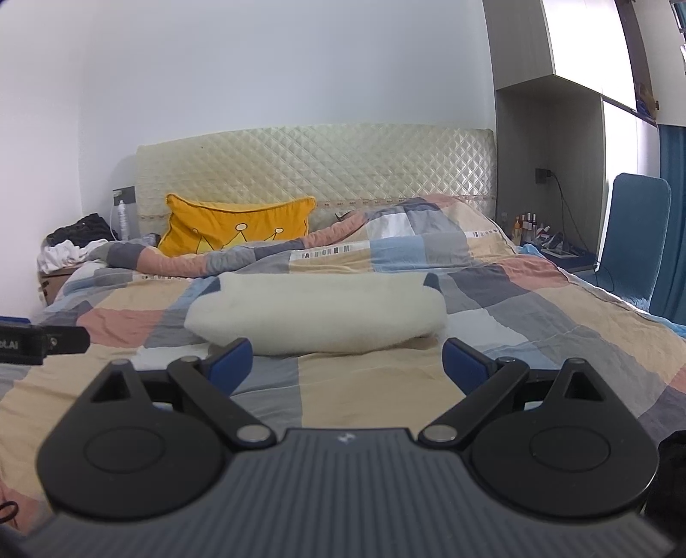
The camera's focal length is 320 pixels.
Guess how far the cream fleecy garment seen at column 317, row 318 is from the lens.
Roughly 53 cm from the viewpoint.
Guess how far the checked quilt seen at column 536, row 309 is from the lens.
Roughly 62 cm from the viewpoint.
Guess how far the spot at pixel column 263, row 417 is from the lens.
Roughly 37 cm from the viewpoint.
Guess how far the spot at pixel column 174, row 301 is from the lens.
Roughly 78 cm from the viewpoint.
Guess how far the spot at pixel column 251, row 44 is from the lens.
Roughly 126 cm from the viewpoint.
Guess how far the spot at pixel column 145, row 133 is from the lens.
Roughly 130 cm from the viewpoint.
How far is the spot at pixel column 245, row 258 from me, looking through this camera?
It's 97 cm away.
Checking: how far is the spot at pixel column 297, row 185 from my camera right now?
Approximately 136 cm.
